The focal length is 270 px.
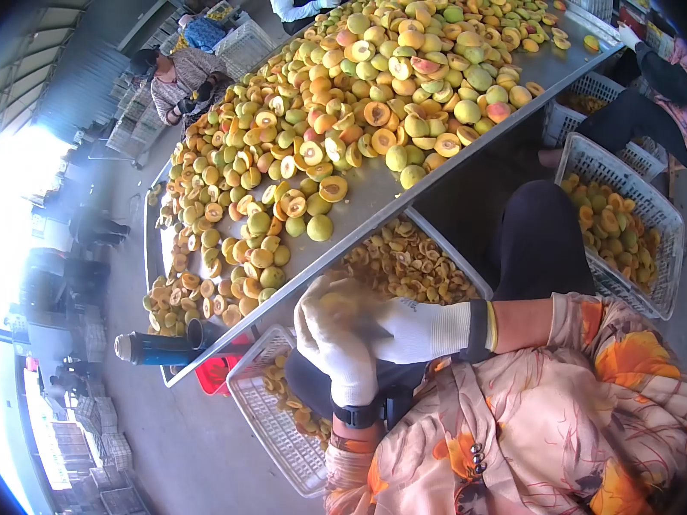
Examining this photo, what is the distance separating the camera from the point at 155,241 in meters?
1.039

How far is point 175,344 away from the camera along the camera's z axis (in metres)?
0.641

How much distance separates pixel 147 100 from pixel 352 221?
327.7cm

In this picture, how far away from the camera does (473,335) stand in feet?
0.833

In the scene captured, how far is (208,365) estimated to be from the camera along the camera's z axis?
976mm

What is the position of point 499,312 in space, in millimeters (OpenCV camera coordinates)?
(173, 60, 253)

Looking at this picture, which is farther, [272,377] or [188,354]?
[272,377]

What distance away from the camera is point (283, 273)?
641 mm

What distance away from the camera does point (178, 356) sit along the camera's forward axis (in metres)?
0.655

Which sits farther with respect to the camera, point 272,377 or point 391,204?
point 272,377

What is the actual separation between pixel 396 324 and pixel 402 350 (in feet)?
0.104

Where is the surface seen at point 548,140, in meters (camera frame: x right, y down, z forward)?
(0.763, -0.446, 0.693)

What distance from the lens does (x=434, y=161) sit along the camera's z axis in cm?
51.4

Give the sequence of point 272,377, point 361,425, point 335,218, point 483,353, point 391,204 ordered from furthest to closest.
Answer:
point 272,377
point 335,218
point 391,204
point 361,425
point 483,353

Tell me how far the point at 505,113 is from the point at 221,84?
4.857 feet

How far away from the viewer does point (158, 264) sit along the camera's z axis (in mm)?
991

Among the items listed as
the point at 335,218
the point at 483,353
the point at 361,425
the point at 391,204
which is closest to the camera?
the point at 483,353

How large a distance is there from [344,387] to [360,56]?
27.90 inches

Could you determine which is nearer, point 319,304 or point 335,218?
point 319,304

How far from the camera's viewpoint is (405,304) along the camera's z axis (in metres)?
0.298

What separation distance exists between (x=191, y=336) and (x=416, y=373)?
66.5cm

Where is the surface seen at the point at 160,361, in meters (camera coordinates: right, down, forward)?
(-0.546, 0.303, 0.604)

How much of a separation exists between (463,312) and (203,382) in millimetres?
1071
